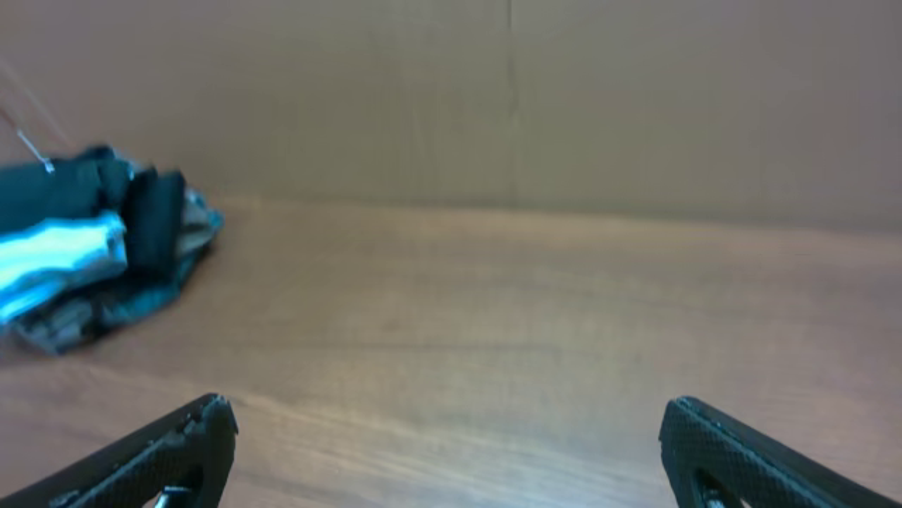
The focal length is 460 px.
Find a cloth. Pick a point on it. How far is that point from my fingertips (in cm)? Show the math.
Where the fingertips would meet: pixel (445, 420), depth ≈ 9.5 cm
Cloth: pixel (64, 254), depth ≈ 48.3 cm
Ahead = object depth − fingertip depth = 48.3 − 9.5 = 38.8 cm
Right of the fingertips ≈ -40.8 cm
Down from the fingertips ≈ -3.2 cm
Distance = √(ahead² + right² + down²) = √(38.8² + (-40.8)² + (-3.2)²) = 56.4 cm
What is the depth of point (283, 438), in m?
0.43
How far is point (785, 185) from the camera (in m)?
0.59
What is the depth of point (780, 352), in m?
0.46
